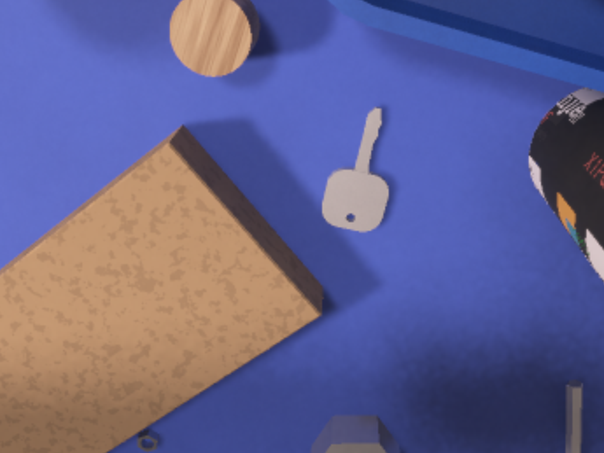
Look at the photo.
Q1. What is the distance between the camera and the cylinder seen at (214, 30) (centimeters)?
A1. 23.4cm.

Q2. Guess how far the box seen at (105, 322) is from the lens. [centimeters]
A2. 28.4cm.

Q3. Distance of point (410, 278) from the lens (centimeters)?
A3. 29.7cm.

